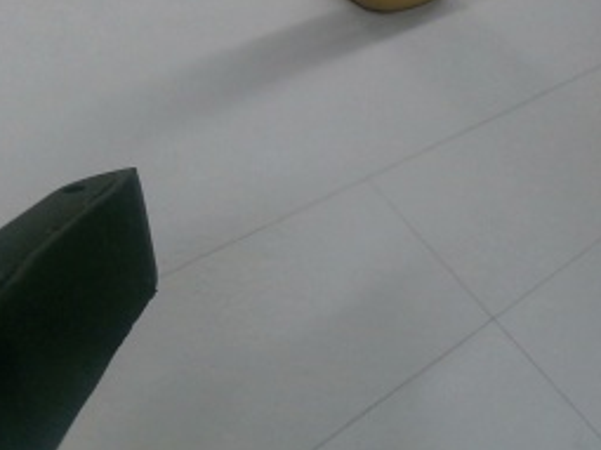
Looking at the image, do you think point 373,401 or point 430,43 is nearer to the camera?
point 373,401

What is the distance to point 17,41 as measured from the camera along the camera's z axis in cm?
31.1

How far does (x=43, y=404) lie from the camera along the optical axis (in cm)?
6.6

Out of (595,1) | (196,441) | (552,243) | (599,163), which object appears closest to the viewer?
(196,441)

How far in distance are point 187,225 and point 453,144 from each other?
5.67 inches

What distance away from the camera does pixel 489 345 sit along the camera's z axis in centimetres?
20.2

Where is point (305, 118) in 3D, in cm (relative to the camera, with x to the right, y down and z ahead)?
(0.4, -5.7, 27.9)

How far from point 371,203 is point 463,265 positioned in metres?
0.053

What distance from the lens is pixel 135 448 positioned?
0.180 meters

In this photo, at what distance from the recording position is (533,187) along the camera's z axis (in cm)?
25.3

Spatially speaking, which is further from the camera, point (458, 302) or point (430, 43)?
point (430, 43)

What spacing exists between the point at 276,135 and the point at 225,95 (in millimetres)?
42

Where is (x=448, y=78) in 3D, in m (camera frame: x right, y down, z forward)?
(0.091, -0.089, 0.303)

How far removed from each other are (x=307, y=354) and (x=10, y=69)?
0.226m

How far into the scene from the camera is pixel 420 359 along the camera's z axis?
198 millimetres

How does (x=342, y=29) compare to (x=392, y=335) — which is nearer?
(x=392, y=335)

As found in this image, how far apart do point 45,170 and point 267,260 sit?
0.372 ft

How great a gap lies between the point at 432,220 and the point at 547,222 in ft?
0.194

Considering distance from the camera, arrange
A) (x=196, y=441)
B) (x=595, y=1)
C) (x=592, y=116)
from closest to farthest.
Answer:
(x=196, y=441)
(x=592, y=116)
(x=595, y=1)

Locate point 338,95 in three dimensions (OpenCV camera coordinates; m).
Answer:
(0.022, -0.074, 0.292)

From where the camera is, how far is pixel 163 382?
19.3 centimetres

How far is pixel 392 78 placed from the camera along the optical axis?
302mm

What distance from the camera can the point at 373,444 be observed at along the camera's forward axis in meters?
0.179
